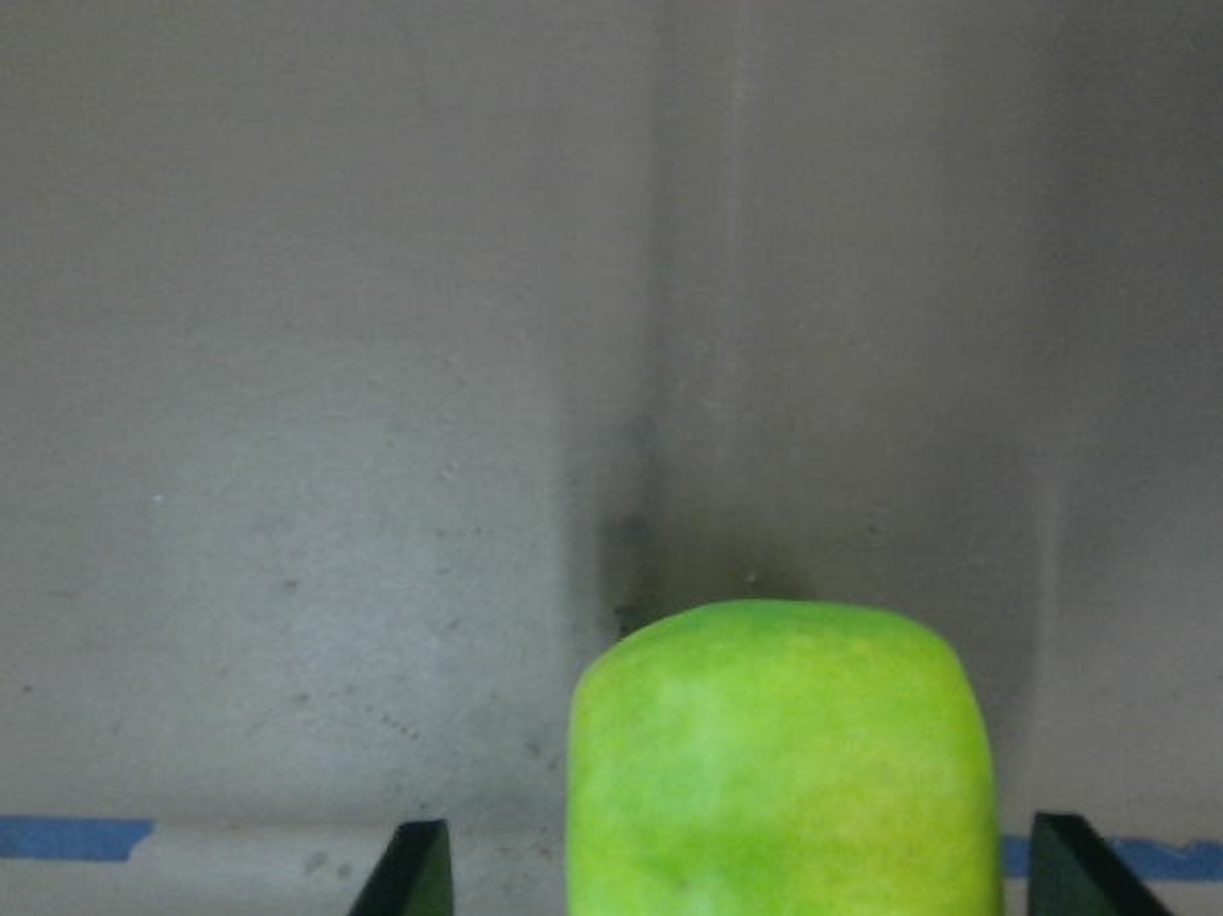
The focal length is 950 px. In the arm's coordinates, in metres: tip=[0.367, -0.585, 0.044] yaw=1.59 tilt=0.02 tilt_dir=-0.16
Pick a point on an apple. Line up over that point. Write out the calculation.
Apple: pixel (785, 803)
Where the gripper would land: (735, 844)
Error right in the picture: about 0.005 m
Error up in the picture: about 0.018 m
Picture right, in the arm's axes = (cos(yaw), sin(yaw)) = (cos(1.59), sin(1.59)) = (-0.019, 1.000)
Picture up, in the arm's axes = (-sin(yaw), cos(yaw)) = (-1.000, -0.019)
Move = error right * picture right + error up * picture up = 0.005 * (-0.019, 1.000) + 0.018 * (-1.000, -0.019) = (-0.018, 0.005) m
Target = tip + move = (0.367, -0.585) + (-0.018, 0.005) = (0.349, -0.580) m
Distance to move = sqrt((-0.018)^2 + 0.005^2) = 0.019 m
Lined up before moving (within 0.02 m)? 0.019 < 0.02, so yes
